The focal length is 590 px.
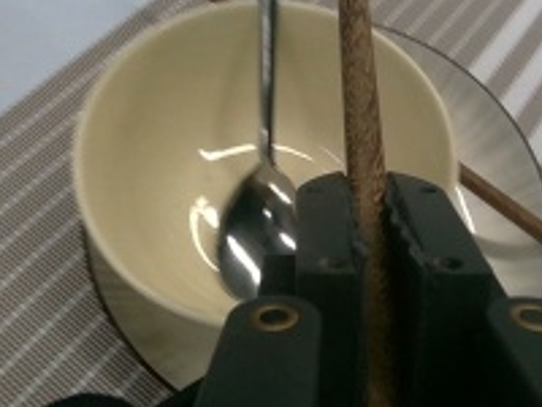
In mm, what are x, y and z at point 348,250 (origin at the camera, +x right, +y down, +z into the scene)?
(11, 7, 84)

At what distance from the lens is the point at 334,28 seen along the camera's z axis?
215mm

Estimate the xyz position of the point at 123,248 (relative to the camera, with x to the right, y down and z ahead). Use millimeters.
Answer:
(-45, 14, 186)

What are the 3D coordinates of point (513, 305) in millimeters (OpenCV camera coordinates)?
(32, 13, 75)

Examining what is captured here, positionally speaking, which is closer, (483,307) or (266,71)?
(483,307)

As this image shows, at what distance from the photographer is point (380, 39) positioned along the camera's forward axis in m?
0.21

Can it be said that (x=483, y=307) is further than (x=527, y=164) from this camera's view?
No

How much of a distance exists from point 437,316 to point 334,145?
175 mm

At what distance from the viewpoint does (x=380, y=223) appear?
10.3cm

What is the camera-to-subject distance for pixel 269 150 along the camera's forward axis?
0.22m

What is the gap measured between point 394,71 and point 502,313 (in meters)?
0.15

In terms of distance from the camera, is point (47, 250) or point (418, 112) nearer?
point (418, 112)

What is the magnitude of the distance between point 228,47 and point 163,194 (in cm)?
6.1

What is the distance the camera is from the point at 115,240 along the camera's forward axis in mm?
182

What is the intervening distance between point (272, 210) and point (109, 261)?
66 mm

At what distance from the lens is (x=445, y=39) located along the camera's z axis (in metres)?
0.31

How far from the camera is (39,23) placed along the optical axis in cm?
29.8

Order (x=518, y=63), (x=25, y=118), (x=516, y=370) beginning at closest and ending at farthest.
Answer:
1. (x=516, y=370)
2. (x=25, y=118)
3. (x=518, y=63)

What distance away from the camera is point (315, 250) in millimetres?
85

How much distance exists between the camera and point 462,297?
0.08m

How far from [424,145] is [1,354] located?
172mm

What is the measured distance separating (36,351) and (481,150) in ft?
0.65

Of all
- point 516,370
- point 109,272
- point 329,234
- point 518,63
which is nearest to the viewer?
point 516,370
